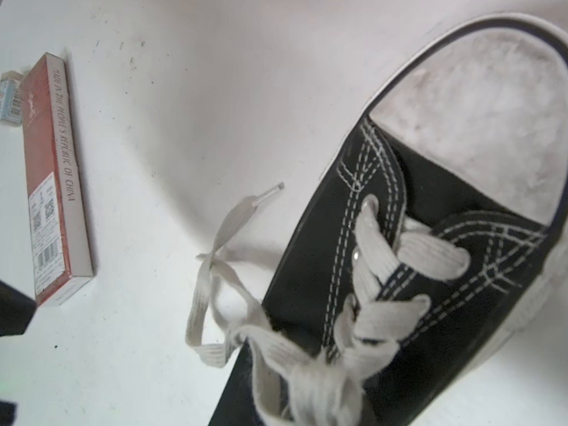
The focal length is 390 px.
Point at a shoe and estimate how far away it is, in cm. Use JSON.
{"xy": [424, 261], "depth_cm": 11.3}
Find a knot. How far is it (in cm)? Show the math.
Position in the image: (324, 393)
Edges: (288, 391), (360, 415)
Size in the image = √((360 − 288)² + (415 − 391)²) = 76 px
Physical size ≈ 1.6 cm
Distance from the camera = focal length × physical size / size in the image = 390 × 1.6 / 76 = 8.2 cm
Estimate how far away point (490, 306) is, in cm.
11.3
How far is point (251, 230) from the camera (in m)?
0.20
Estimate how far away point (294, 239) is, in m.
0.16
